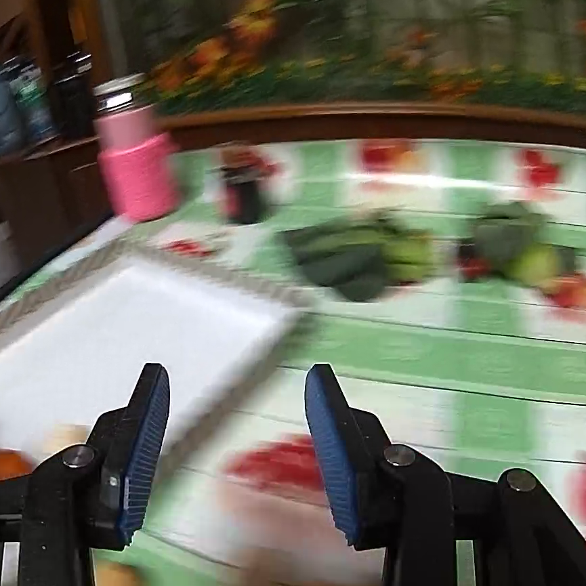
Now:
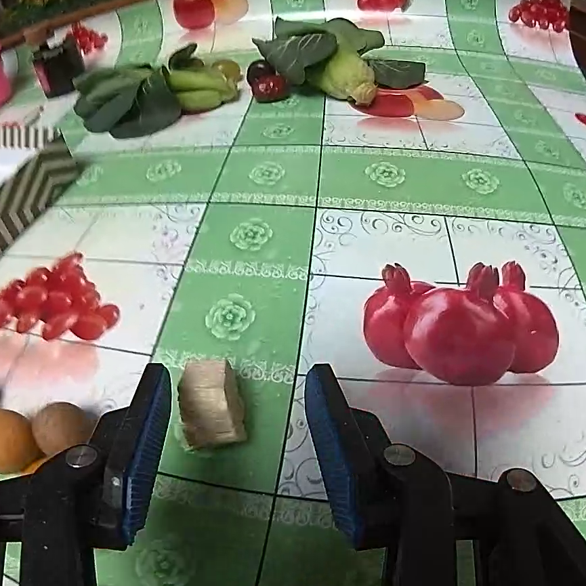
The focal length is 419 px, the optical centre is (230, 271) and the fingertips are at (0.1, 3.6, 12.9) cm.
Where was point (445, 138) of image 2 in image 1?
out of view
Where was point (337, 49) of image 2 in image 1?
[535, 243]
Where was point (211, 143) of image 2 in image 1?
[436, 324]
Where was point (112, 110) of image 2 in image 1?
[329, 268]
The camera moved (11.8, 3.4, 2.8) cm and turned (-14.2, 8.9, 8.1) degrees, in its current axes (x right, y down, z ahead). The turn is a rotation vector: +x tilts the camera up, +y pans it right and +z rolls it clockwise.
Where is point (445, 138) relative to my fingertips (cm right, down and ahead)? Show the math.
Match in image 1: out of view, so can't triangulate
Estimated depth ≈ 23.9 cm
Right of the camera ≈ 14.1 cm
Down from the camera ≈ -8.7 cm
Offset = (right, down, depth) - fingertips = (14.1, -8.7, 23.9) - (0.1, 3.6, 12.9) = (14.0, -12.3, 11.0) cm
Between the fingers? no
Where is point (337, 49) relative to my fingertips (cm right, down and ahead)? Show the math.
Match in image 1: (535, 243)
Lens distortion: too large to triangulate
Estimated depth ≈ 26.8 cm
Right of the camera ≈ 7.8 cm
Down from the camera ≈ -16.2 cm
Offset = (right, down, depth) - fingertips = (7.8, -16.2, 26.8) - (0.1, 3.6, 12.9) = (7.7, -19.8, 13.9) cm
Between the fingers? no
